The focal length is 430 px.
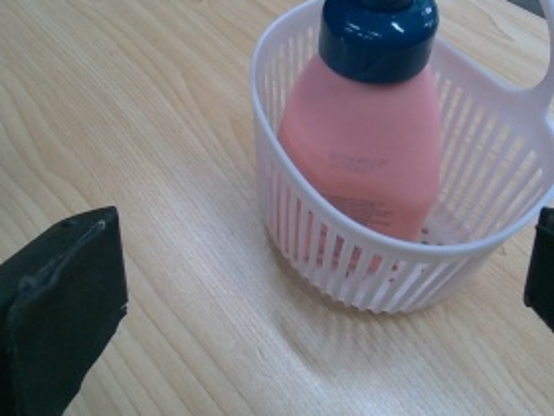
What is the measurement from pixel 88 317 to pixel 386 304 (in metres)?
0.142

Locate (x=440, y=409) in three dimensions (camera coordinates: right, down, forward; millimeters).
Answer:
(73, 89, 191)

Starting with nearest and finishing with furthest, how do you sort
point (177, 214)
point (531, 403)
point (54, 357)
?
point (54, 357) < point (531, 403) < point (177, 214)

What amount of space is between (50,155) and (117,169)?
48 mm

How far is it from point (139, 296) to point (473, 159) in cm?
17.7

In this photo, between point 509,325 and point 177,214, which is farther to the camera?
point 177,214

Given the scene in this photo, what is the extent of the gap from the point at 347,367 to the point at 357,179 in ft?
0.312

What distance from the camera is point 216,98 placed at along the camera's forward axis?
302 millimetres

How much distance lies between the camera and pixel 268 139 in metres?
0.153

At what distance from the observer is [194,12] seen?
14.14 inches

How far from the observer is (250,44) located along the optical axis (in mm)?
333

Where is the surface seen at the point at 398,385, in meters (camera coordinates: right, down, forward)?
(0.056, 0.081, 0.196)

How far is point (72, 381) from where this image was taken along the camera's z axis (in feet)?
0.236

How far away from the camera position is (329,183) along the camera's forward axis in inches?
6.41

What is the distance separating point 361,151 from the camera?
15.2cm

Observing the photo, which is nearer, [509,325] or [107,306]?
[107,306]

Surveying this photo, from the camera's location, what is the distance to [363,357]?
204 millimetres
